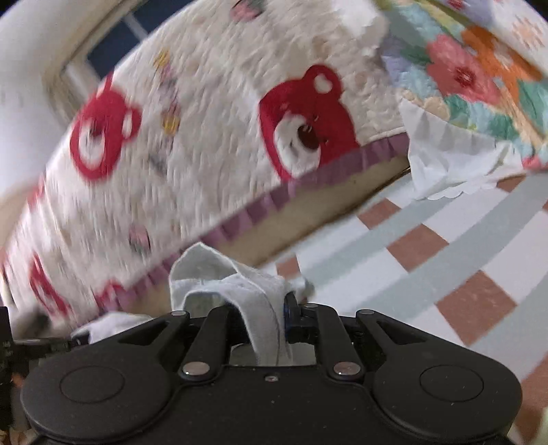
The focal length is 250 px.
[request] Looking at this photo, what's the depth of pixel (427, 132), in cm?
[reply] 37.6 centimeters.
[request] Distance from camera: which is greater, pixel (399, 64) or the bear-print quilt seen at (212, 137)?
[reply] The bear-print quilt seen at (212, 137).
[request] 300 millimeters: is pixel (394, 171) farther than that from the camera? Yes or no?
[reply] Yes.
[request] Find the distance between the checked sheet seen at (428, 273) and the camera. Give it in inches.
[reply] 10.5 inches.
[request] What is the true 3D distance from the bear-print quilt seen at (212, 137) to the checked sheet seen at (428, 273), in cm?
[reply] 42.1 centimeters.
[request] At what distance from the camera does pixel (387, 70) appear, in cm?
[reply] 36.0 centimeters.
